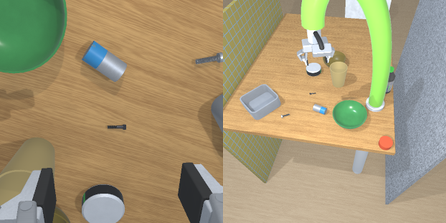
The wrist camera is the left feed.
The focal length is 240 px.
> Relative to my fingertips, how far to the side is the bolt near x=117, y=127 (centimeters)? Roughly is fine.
That's 3 centimeters to the right.
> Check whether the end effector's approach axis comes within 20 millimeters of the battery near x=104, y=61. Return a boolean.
true
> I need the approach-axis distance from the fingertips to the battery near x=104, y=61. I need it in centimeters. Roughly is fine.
That'd be 26 centimeters.
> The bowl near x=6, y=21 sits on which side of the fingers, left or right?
It's left for the bowl near x=6, y=21.
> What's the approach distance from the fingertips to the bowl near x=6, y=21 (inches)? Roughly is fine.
About 11 inches along the axis.
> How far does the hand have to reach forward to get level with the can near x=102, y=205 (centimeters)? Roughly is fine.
The can near x=102, y=205 is 25 centimeters ahead.
